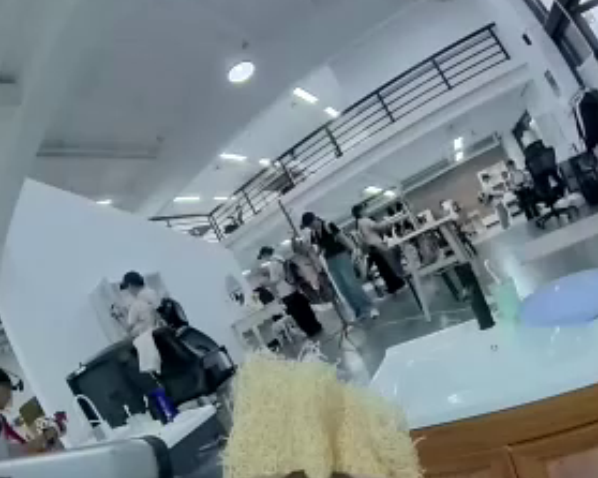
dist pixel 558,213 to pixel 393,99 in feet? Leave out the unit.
11
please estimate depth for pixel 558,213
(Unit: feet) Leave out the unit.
12
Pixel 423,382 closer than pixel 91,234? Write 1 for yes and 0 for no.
1
